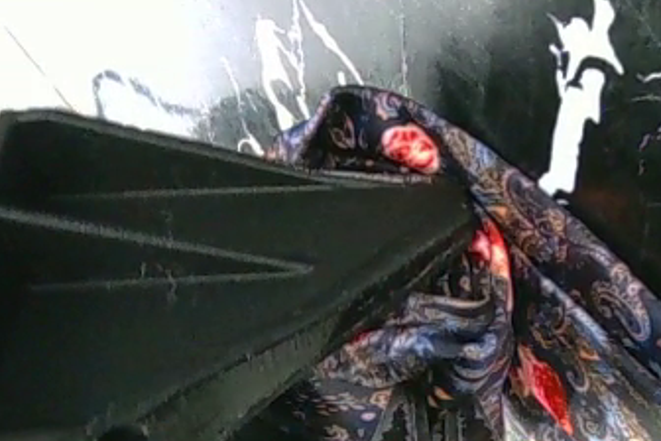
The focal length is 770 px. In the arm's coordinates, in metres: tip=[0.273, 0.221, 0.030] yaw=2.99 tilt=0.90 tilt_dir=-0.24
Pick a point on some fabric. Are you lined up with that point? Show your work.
Fabric: pixel (658, 440)
Spot straight below the gripper: (499, 362)
Gap right in the image ≈ 0.035 m
Gap up in the image ≈ 0.009 m, ignoring height (the point only appears below the landing spot because of the viewpoint)
Image right, in the arm's axes = (cos(yaw), sin(yaw)) = (cos(2.99), sin(2.99)) = (-0.989, 0.151)
Image up, in the arm's axes = (-sin(yaw), cos(yaw)) = (-0.151, -0.989)
Move = gap right × image right + gap up × image up = 0.035 × (-0.989, 0.151) + 0.009 × (-0.151, -0.989) = (-0.036, -0.004) m
Target = tip + move = (0.273, 0.221) + (-0.036, -0.004) = (0.237, 0.217) m
Length of the move = √((-0.036)² + (-0.004)²) = 0.036 m
Lined up (within 0.02 m)? 0.036 ≥ 0.02, so no
